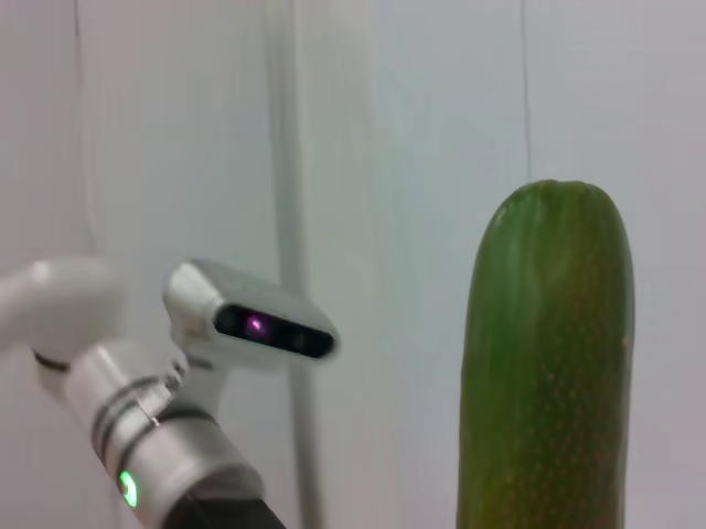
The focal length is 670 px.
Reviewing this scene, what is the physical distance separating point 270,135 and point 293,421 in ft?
1.573

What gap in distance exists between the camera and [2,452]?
1025 millimetres

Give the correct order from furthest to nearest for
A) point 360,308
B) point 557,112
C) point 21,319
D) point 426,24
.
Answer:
point 360,308, point 426,24, point 557,112, point 21,319

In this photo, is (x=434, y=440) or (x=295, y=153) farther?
(x=295, y=153)

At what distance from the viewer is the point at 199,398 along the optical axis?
0.360m

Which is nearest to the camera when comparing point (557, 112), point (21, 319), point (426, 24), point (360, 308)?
point (21, 319)

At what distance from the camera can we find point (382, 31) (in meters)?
0.772

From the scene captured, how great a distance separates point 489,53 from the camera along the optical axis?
0.600 m

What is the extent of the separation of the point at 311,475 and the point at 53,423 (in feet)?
1.387

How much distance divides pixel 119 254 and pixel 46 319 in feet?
2.089

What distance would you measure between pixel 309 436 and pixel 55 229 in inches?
20.62

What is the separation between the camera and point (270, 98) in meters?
1.059

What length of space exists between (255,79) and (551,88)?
2.035ft

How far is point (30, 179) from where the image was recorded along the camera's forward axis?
97.1 centimetres

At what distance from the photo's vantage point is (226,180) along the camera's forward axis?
104.8 centimetres

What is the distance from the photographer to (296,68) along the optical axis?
102.9 cm

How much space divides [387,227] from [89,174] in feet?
1.556

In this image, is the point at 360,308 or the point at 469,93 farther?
the point at 360,308

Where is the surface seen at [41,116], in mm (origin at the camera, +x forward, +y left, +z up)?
(967, 457, 215)

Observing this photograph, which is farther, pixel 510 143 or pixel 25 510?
pixel 25 510

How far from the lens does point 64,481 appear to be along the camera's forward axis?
1052 mm

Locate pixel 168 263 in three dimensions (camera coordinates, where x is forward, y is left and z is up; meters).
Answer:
(1.036, 0.297, 0.003)

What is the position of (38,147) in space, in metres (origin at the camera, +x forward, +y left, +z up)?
(0.970, 0.463, 0.171)
